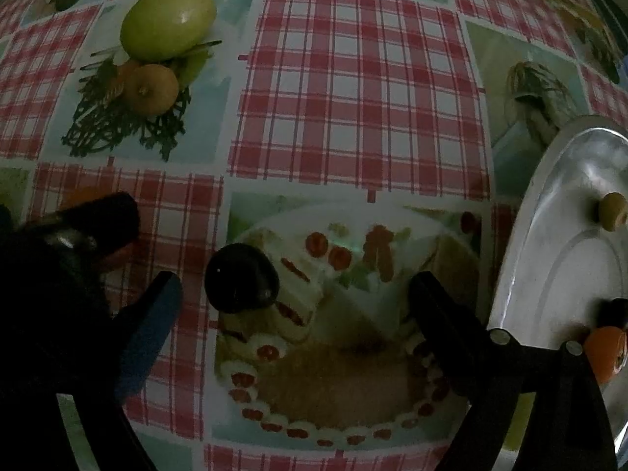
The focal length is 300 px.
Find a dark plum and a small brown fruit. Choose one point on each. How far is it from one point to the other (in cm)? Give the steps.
Dark plum: pixel (241, 277), depth ≈ 9.9 cm
Small brown fruit: pixel (151, 89), depth ≈ 11.4 cm
Difference in the image plane ≈ 8.5 cm
Depth difference = 11.4 - 9.9 = 1.5 cm
Straight-line distance = sqrt(difference in the image plane^2 + depth difference^2) = sqrt(8.5^2 + 1.5^2) = 8.6 cm
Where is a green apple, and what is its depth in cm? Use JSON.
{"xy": [168, 18], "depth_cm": 11.2}
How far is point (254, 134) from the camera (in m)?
0.13
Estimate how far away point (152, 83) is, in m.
0.11
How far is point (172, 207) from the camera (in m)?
0.12
